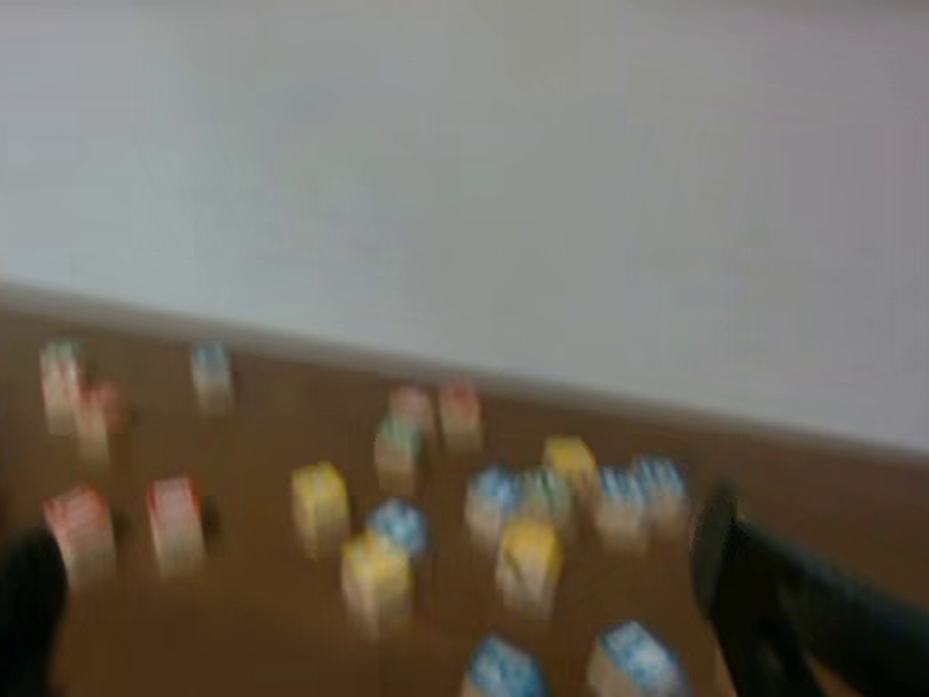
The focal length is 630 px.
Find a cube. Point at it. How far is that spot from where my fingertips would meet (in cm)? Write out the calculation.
Where the fingertips would meet: pixel (372, 576), depth ≈ 9.5 cm
Cube: pixel (635, 666), depth ≈ 31.8 cm
Ahead = object depth - fingertip depth = 31.8 - 9.5 = 22.3 cm
Right of the fingertips ≈ 13.4 cm
Down from the fingertips ≈ 12.9 cm
Total distance = √(ahead² + right² + down²) = √(22.3² + 13.4² + 12.9²) = 29.0 cm
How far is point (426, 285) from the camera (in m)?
0.644
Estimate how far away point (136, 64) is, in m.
0.639
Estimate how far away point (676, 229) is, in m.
0.554
